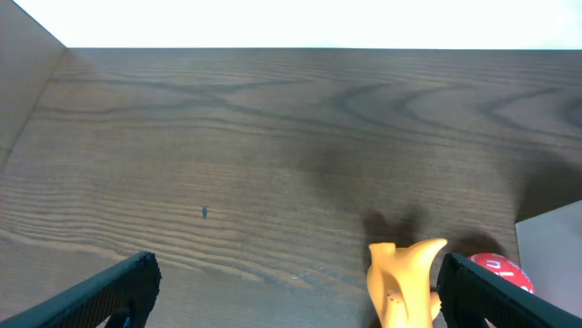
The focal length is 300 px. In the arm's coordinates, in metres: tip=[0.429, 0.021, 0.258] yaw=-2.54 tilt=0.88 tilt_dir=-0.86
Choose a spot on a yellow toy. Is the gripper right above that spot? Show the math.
Yellow toy: at (406, 305)
Where the gripper would land: (320, 288)
Gap right in the picture ~ 0.078 m
Gap up in the picture ~ -0.016 m
Picture right, in the arm's axes = (cos(yaw), sin(yaw)) = (cos(-2.54), sin(-2.54)) = (-0.824, -0.566)
Picture up, in the arm's axes = (-sin(yaw), cos(yaw)) = (0.566, -0.824)
Move = gap right * picture right + gap up * picture up = 0.078 * (-0.824, -0.566) + (-0.016) * (0.566, -0.824) = (-0.073, -0.031) m
Target = tip + move = (0.429, 0.021) + (-0.073, -0.031) = (0.356, -0.010) m
Length of the move = sqrt((-0.073)**2 + (-0.031)**2) = 0.079 m
Lined up (within 0.02 m)? 0.079 >= 0.02, so no
